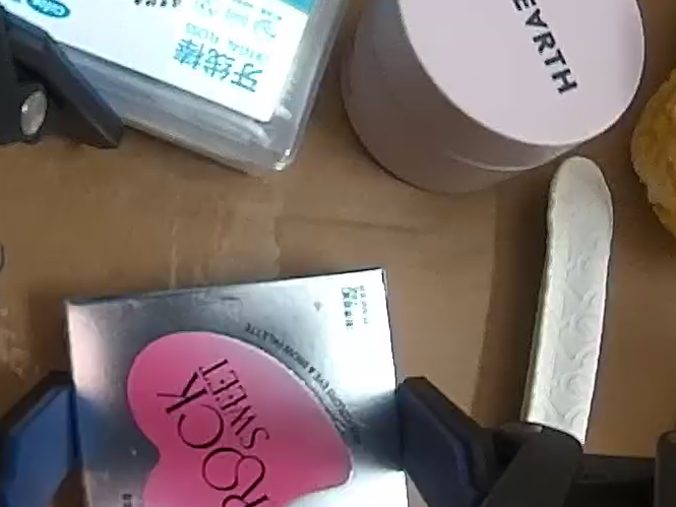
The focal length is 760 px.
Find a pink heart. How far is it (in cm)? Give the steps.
Pixel: (242, 435)
Endpoints: (149, 471), (300, 381)
Size in the image = sqrt((300 - 149)**2 + (471 - 381)**2) = 176 px
True size ~ 3.2 cm
Distance = focal length * true size / size in the image = 760 * 3.2 / 176 = 13.8 cm
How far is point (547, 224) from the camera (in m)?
0.181
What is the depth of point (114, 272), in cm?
17.1
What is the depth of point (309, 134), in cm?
18.0
